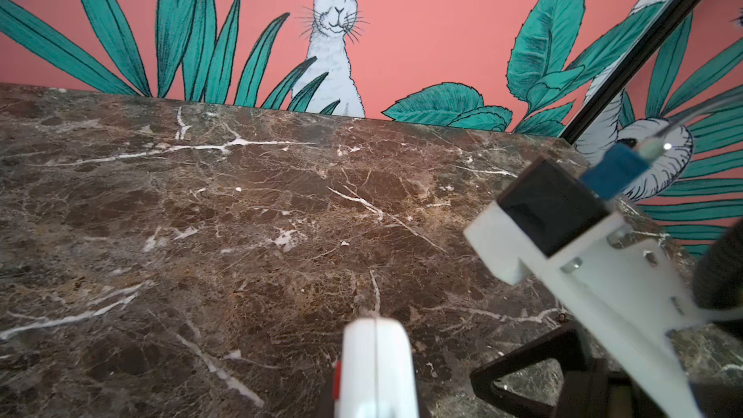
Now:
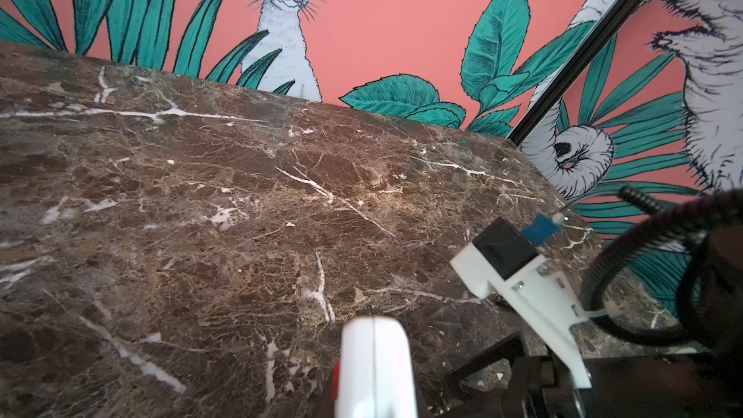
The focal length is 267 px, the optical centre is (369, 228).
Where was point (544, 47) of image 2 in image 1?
[601, 37]
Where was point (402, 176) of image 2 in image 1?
[449, 187]
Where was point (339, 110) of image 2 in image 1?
[383, 125]
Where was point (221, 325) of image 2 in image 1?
[290, 343]
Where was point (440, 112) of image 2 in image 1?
[485, 116]
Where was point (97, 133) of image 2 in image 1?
[179, 167]
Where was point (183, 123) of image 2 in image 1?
[246, 151]
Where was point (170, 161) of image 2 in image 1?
[238, 189]
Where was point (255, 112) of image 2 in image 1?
[306, 135]
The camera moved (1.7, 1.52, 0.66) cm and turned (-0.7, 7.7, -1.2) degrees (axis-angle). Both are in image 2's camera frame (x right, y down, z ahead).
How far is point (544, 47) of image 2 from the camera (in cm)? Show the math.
Same point in image 1: (601, 37)
Lens distortion: small, but non-square pixels can throw off triangulation
Depth by eye ≈ 60.5 cm
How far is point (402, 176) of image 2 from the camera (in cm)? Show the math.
Same point in image 1: (449, 187)
Lens distortion: small
Corrected for the turn = (449, 187) rotated by (0.7, -7.7, 1.2) degrees = (412, 186)
Shift in x = 412 − 402 = 10 px
Pixels from centre = 412 − 369 = 43 px
Depth = (focal length × move right − pixels from centre × move ahead) / shift = (267 × 1.7 − 43 × 0.66) / 10 = (453.9 − 28.38) / 10 = 425.52 / 10 = 42.6 cm
